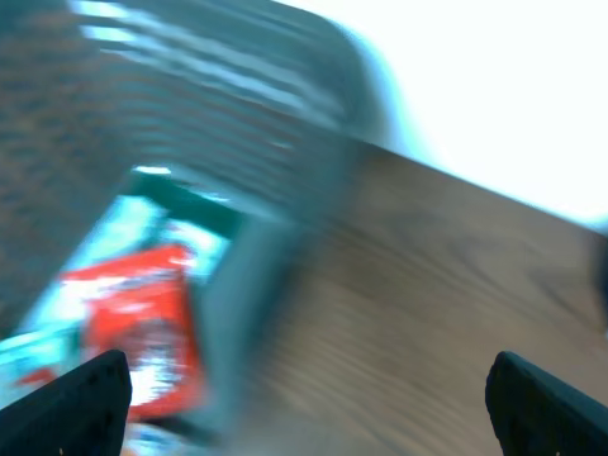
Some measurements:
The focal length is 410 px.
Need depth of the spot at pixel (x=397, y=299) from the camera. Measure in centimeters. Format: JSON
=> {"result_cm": 49.1}
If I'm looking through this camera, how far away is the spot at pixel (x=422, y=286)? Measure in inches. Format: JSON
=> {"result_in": 19.6}
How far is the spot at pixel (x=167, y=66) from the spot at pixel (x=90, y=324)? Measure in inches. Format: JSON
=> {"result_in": 10.3}
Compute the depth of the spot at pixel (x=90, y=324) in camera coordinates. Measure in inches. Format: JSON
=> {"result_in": 16.1}
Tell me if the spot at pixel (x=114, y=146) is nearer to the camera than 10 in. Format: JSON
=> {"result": false}
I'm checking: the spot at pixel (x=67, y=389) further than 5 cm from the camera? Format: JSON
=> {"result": true}
